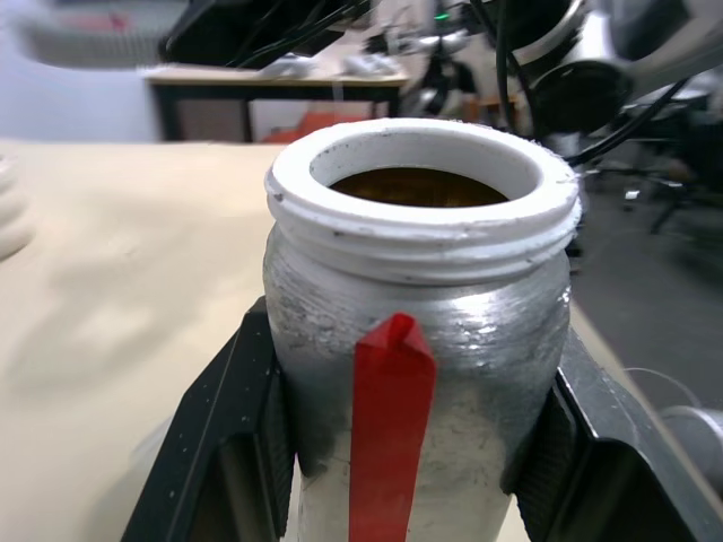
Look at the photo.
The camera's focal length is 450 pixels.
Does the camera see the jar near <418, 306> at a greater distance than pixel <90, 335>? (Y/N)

N

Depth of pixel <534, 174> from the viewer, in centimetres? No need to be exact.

Roughly 6cm from the viewpoint.

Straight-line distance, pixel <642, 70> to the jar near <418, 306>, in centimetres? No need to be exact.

Straight line: 33cm.

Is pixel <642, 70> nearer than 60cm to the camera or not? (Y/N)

Y

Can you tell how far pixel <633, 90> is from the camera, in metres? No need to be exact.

The depth is 0.30m.

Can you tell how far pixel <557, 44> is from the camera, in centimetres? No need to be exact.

About 29cm from the camera.

